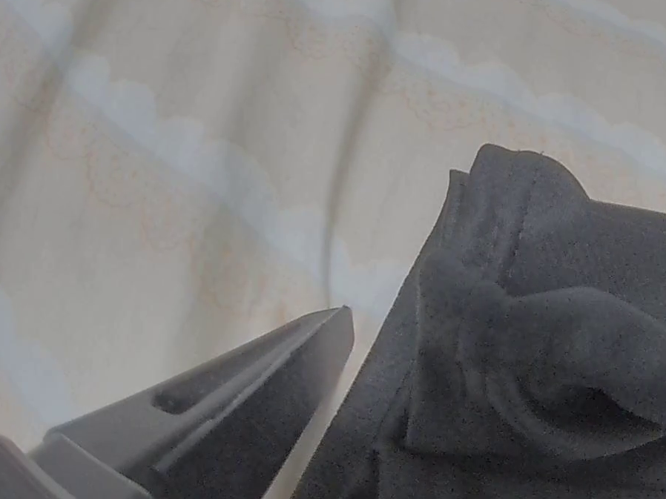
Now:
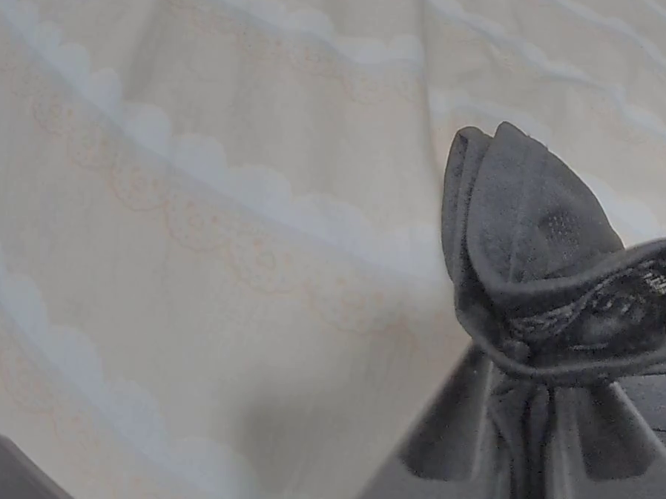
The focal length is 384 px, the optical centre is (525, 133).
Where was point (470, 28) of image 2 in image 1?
out of view
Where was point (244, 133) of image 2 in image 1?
[183, 80]
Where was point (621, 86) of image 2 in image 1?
[665, 26]
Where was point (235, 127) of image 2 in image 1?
[175, 73]
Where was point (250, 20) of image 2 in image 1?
out of view
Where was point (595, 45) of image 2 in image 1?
out of view
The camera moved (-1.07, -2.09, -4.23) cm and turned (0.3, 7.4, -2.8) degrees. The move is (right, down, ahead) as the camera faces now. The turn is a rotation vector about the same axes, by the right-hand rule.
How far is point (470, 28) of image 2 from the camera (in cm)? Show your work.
Same point in image 1: out of view, so can't triangulate
Depth ~ 20.6 cm
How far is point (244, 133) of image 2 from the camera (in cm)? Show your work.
Same point in image 1: (183, 80)
Lens distortion: too large to triangulate
Depth ~ 11.9 cm
